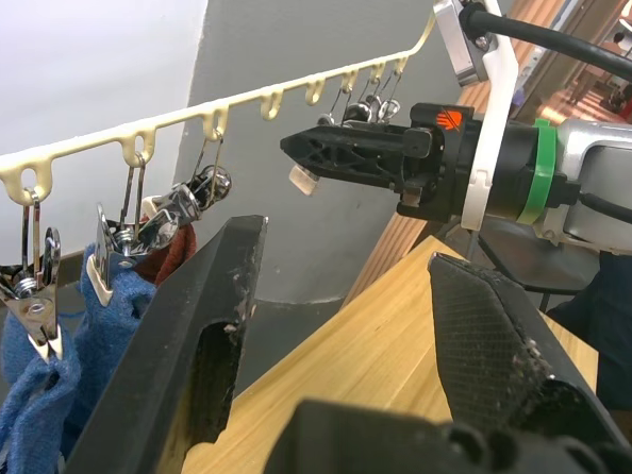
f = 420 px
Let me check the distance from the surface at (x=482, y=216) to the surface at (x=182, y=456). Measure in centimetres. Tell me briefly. Looks like 18.2 centimetres.
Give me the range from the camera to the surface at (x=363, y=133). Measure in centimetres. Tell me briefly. It's roughly 20.7 centimetres from the lens.
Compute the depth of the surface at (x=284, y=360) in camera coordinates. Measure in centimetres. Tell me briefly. I'd say 41.0 centimetres.
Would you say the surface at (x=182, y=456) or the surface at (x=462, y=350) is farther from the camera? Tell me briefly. The surface at (x=462, y=350) is further.
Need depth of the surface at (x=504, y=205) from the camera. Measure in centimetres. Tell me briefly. Depth: 20.5 centimetres.
